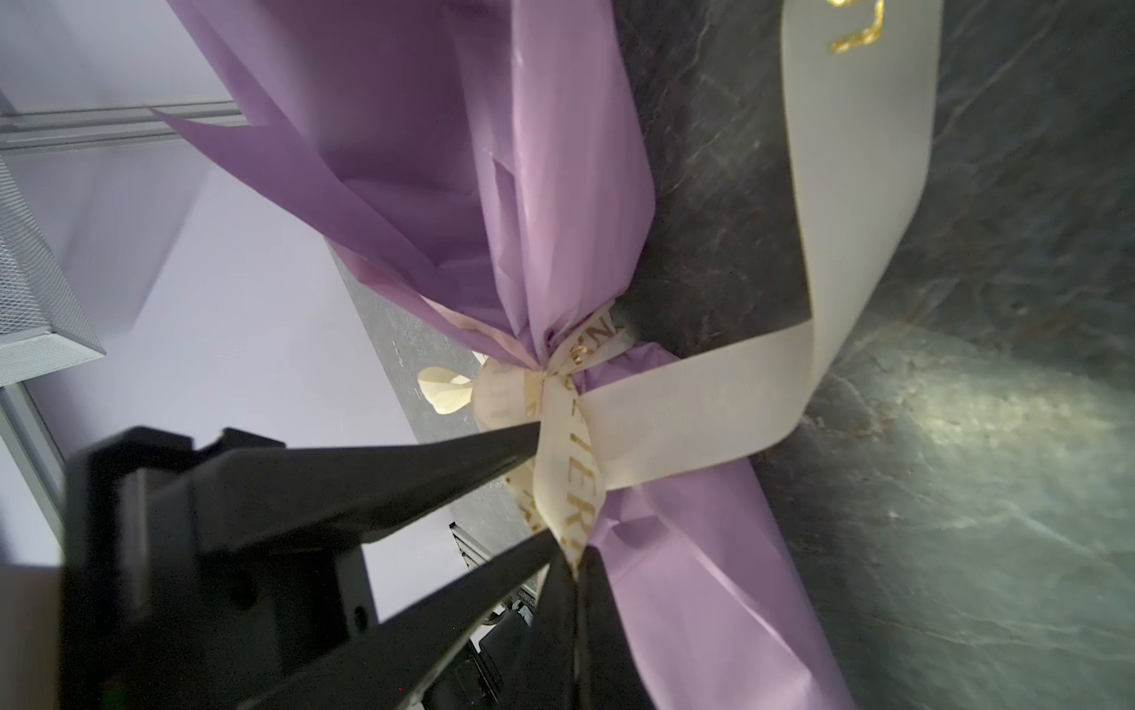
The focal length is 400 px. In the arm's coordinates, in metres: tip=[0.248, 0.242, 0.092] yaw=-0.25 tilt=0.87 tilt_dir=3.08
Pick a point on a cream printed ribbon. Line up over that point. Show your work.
Cream printed ribbon: at (616, 432)
Where the gripper would land: (642, 502)
Error right in the picture ≈ -0.011 m
Error up in the picture ≈ 0.016 m
Picture right, in the arm's axes = (cos(yaw), sin(yaw)) = (cos(-0.25), sin(-0.25)) = (0.969, -0.247)
Picture up, in the arm's axes = (-sin(yaw), cos(yaw)) = (0.247, 0.969)
Move = error right · picture right + error up · picture up = -0.011 · (0.969, -0.247) + 0.016 · (0.247, 0.969) = (-0.007, 0.018) m
Target = tip + move = (0.248, 0.242) + (-0.007, 0.018) = (0.241, 0.260) m
Length of the move = √((-0.007)² + 0.018²) = 0.019 m
Lined up before moving (within 0.02 m)? 0.019 < 0.02, so yes
